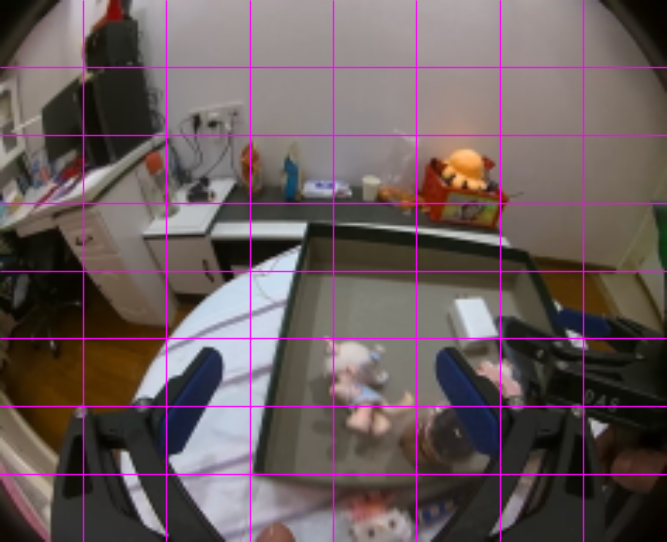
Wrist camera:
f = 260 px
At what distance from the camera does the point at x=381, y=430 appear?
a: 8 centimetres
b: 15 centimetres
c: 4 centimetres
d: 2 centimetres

b

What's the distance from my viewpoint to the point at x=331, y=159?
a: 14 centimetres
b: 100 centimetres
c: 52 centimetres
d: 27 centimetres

b

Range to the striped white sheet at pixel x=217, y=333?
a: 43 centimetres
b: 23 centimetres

b

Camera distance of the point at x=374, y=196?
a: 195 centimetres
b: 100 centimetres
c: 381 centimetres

b

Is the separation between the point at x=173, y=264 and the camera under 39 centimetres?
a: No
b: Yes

a

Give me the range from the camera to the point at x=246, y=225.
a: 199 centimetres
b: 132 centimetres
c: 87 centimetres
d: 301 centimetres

c

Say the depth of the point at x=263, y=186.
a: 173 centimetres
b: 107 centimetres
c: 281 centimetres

b

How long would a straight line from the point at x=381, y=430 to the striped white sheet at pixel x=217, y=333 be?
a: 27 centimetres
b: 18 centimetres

b

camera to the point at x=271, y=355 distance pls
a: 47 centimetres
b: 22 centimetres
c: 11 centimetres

b

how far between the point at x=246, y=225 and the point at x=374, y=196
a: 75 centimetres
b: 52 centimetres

b

